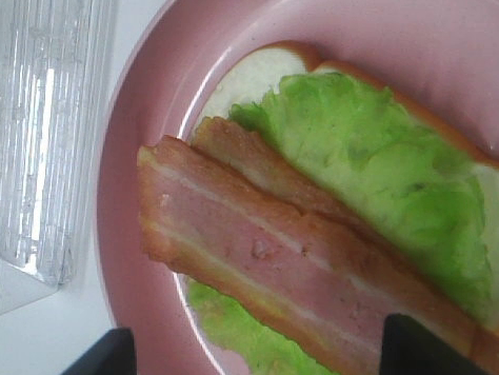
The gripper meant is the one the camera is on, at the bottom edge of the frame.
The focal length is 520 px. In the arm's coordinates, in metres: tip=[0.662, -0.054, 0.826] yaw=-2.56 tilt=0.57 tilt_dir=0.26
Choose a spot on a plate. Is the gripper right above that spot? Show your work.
Plate: pixel (491, 58)
Spot straight below the gripper: (337, 292)
Gap right in the image ≈ 0.035 m
Gap up in the image ≈ 0.073 m
Image right, in the arm's axes = (cos(yaw), sin(yaw)) = (cos(-2.56), sin(-2.56)) = (-0.836, -0.549)
Image up, in the arm's axes = (-sin(yaw), cos(yaw)) = (0.549, -0.836)
Move = gap right × image right + gap up × image up = 0.035 × (-0.836, -0.549) + 0.073 × (0.549, -0.836) = (0.011, -0.080) m
Target = tip + move = (0.662, -0.054) + (0.011, -0.080) = (0.673, -0.134) m
Distance to move = √(0.011² + (-0.080)²) = 0.081 m
Lined up (within 0.02 m)? 0.081 ≥ 0.02, so no
